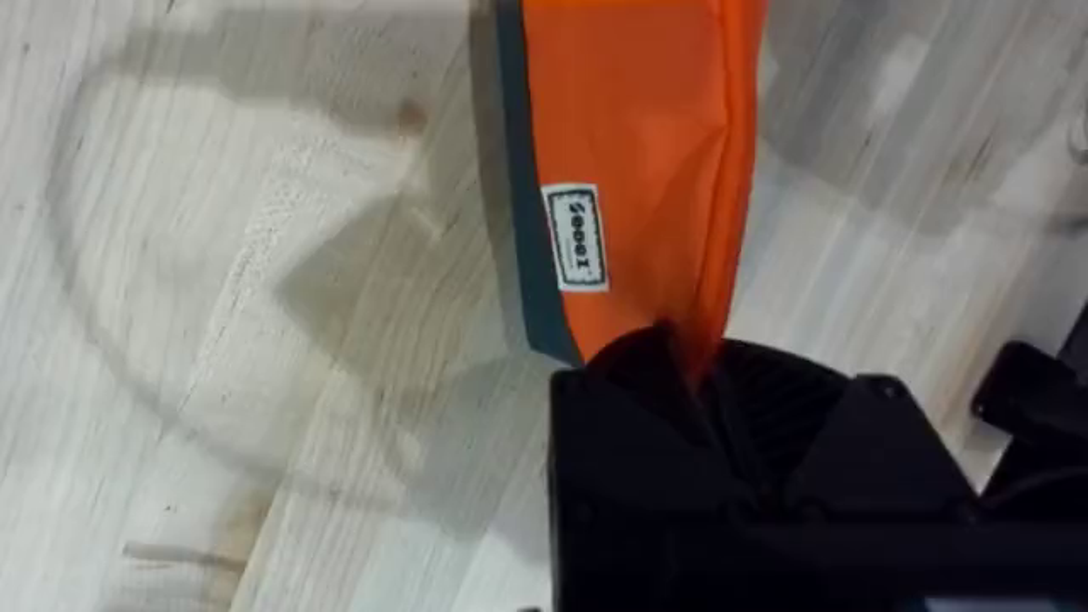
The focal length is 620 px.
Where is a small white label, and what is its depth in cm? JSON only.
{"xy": [572, 196], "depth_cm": 20.6}
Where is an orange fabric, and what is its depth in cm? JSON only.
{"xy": [640, 62], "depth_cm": 16.8}
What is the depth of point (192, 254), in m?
0.227
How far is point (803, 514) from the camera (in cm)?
11.2
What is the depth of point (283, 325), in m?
0.240
